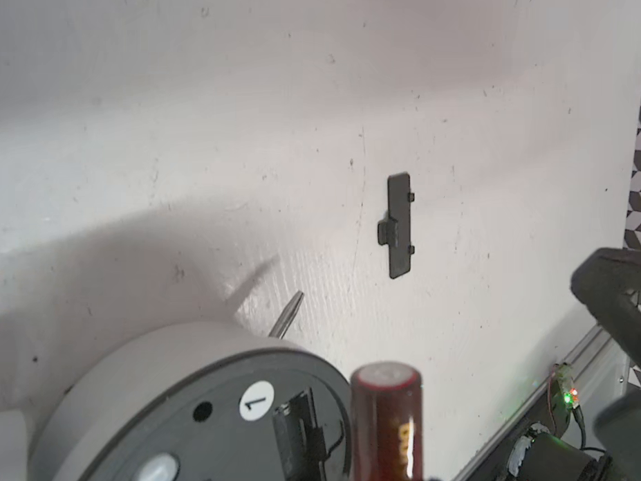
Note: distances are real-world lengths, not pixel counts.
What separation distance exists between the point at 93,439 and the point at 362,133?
17.9cm

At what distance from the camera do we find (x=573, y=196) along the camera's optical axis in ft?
1.559

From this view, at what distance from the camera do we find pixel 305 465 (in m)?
0.198

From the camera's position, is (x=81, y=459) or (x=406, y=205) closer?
(x=81, y=459)

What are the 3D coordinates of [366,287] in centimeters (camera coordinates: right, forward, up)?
(3.0, 28.3, -2.6)

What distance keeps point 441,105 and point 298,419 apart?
0.200m

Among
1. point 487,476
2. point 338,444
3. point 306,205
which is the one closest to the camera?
point 338,444

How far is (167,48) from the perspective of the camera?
0.571 feet

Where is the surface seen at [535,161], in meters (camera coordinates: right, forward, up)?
(0.188, 0.391, 0.064)

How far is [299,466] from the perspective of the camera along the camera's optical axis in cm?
19.5

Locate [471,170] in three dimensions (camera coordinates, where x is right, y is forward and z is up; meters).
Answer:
(0.111, 0.331, 0.048)

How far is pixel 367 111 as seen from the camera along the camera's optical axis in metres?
0.250

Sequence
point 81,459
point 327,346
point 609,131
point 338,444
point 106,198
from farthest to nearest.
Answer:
point 609,131
point 327,346
point 338,444
point 106,198
point 81,459

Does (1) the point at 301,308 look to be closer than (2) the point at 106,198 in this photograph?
No

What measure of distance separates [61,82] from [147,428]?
0.348 feet

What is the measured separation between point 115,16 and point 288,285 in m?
0.135

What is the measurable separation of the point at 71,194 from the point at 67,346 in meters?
0.052

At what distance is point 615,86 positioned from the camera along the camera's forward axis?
1.568 ft

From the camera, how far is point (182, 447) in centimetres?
15.3

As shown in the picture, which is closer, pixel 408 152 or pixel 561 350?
pixel 408 152

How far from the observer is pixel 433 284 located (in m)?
0.330

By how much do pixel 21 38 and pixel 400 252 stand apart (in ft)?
0.706

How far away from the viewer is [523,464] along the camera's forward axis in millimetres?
429
